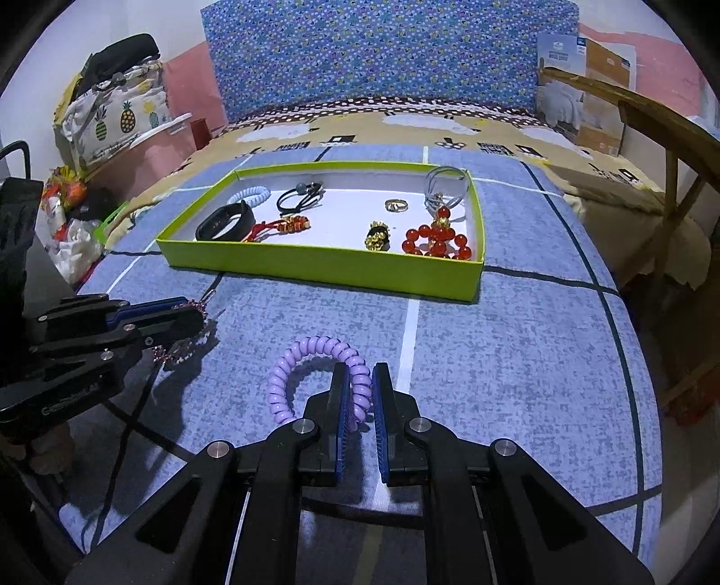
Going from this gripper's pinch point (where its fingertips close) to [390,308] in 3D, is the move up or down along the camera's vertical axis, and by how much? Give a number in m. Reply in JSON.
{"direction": "up", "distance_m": 0.033}

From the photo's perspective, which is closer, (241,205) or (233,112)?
(241,205)

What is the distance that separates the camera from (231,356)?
0.514ft

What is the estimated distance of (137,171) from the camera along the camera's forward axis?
0.759m

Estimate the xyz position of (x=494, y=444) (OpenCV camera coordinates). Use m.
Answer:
(0.040, 0.042, 0.066)

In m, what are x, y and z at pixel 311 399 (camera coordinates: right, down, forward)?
(-0.017, 0.036, 0.098)

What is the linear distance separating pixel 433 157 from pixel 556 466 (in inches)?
14.87

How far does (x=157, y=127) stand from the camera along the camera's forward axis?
723mm

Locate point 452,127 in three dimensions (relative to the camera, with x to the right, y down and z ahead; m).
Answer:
(0.314, -0.581, 0.751)

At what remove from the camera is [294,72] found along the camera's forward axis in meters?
1.008

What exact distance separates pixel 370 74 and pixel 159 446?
1.490 m

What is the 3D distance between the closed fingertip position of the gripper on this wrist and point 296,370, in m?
0.039

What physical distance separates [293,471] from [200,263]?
208mm

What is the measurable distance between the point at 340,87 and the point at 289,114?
0.311 m

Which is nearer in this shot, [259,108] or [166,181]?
[166,181]

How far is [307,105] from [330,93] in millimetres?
136

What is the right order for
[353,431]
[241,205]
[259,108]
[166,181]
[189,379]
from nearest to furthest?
[353,431] < [189,379] < [241,205] < [166,181] < [259,108]

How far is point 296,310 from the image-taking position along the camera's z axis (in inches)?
6.95

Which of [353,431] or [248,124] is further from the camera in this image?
[248,124]

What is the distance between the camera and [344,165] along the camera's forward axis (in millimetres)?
272

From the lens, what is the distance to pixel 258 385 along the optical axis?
0.468ft

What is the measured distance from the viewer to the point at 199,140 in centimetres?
105.0

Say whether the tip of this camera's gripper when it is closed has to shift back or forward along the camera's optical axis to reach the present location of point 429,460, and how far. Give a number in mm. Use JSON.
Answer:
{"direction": "back", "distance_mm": 64}

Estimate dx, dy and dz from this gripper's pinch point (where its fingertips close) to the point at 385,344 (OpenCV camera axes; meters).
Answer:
(0.014, -0.012, 0.025)

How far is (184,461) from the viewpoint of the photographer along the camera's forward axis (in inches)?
4.31

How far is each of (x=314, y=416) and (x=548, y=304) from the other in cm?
16.8

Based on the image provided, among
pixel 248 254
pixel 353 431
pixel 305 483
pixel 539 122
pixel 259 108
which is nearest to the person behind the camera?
pixel 305 483
